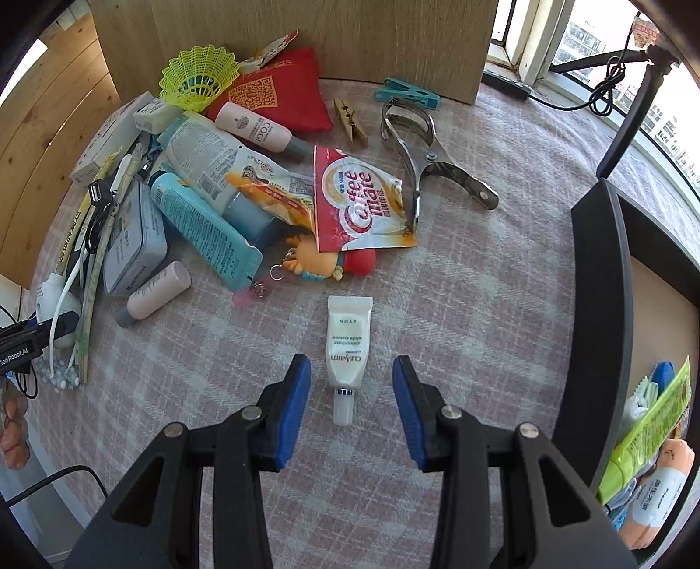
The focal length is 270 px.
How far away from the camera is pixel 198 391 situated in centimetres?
14.2

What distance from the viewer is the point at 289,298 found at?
0.500ft

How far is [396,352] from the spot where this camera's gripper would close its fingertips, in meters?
0.026

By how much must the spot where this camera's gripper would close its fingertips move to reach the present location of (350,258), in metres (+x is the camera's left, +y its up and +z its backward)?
(0.001, 0.054, -0.011)

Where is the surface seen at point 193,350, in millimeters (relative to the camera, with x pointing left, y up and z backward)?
(100, -37, -148)

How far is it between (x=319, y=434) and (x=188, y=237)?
0.142 m

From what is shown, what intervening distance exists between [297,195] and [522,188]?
16.0cm

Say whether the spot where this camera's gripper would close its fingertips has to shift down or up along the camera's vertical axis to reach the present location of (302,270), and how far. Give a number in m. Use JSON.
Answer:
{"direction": "up", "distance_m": 0.048}

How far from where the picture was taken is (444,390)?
0.133 m

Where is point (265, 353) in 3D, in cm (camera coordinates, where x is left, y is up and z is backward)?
(4.8, -3.5, -14.5)

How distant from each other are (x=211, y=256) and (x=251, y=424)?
11.2 centimetres

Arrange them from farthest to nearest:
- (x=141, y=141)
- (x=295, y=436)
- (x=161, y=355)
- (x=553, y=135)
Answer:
(x=141, y=141) > (x=553, y=135) > (x=161, y=355) > (x=295, y=436)

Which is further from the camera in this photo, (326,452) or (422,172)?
(422,172)

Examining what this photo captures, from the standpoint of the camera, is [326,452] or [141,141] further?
[141,141]

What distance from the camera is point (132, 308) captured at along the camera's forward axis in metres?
0.142

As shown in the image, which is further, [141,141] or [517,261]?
[141,141]

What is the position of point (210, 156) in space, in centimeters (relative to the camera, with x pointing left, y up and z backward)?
(8.8, 8.6, -13.8)

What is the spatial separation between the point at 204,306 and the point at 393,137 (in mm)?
166

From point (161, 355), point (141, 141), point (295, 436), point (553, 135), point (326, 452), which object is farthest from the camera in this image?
point (141, 141)

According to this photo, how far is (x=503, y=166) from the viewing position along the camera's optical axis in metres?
0.166

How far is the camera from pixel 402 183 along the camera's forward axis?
0.150 m

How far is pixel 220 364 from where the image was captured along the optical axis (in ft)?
0.477

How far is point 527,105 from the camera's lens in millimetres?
186

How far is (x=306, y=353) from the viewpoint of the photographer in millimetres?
144

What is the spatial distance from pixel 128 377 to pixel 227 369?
0.098 metres

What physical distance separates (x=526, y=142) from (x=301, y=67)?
20.2 cm

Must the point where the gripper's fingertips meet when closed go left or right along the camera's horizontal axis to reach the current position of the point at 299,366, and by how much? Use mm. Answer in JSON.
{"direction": "left", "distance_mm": 23}
